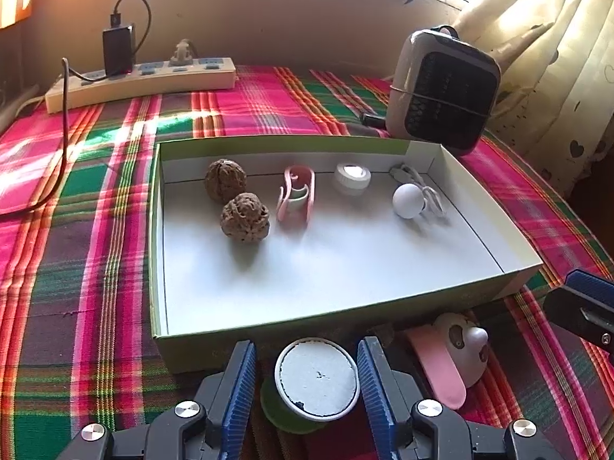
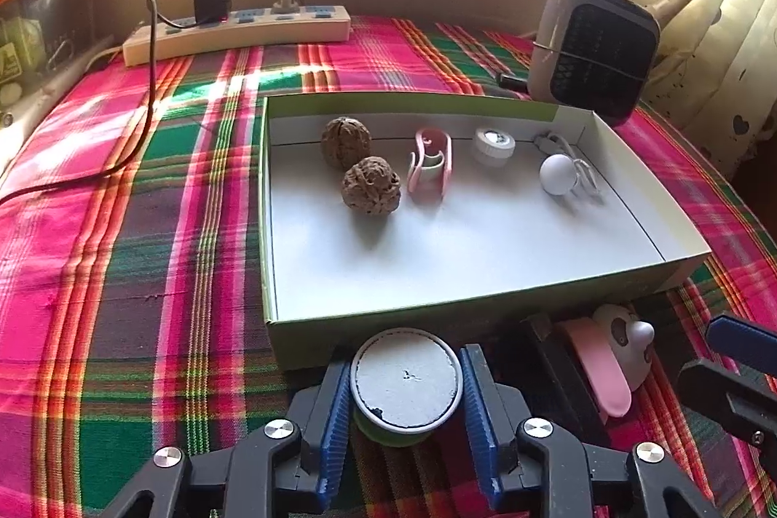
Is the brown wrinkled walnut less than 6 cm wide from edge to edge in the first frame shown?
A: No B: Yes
B
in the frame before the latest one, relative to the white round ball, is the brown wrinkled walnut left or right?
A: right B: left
B
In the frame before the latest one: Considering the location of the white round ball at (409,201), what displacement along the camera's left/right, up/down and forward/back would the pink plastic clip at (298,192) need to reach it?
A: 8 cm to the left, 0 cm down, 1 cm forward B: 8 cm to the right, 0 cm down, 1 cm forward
B
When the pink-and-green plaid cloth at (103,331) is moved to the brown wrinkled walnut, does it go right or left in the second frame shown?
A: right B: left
A
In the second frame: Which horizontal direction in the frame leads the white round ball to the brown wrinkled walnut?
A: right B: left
B
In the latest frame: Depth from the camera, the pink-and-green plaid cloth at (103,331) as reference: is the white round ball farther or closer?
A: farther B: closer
A
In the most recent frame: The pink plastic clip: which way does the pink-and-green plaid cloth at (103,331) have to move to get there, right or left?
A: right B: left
A
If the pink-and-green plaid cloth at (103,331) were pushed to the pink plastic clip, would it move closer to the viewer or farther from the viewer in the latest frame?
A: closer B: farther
B
